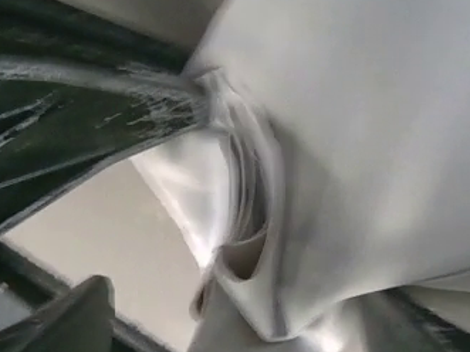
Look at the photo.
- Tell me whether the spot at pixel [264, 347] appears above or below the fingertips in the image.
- The spot at pixel [264, 347] appears below the fingertips in the image.
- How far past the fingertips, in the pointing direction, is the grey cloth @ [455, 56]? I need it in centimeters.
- About 1.1 centimeters along the axis.
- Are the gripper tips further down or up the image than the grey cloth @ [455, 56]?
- The gripper tips are further down in the image.
